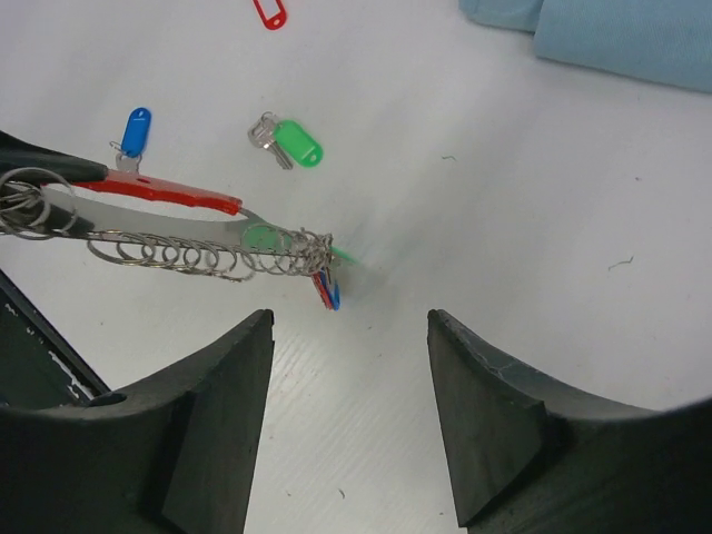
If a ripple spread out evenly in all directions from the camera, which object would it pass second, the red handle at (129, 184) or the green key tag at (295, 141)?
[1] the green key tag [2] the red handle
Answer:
1
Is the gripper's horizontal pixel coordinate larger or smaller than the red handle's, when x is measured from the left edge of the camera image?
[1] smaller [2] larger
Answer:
2
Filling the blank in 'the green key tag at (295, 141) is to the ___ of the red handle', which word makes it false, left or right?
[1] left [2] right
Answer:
1
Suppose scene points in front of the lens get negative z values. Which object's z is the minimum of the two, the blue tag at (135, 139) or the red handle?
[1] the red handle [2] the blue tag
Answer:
2
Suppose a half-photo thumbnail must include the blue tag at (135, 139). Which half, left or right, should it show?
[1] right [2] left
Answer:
2
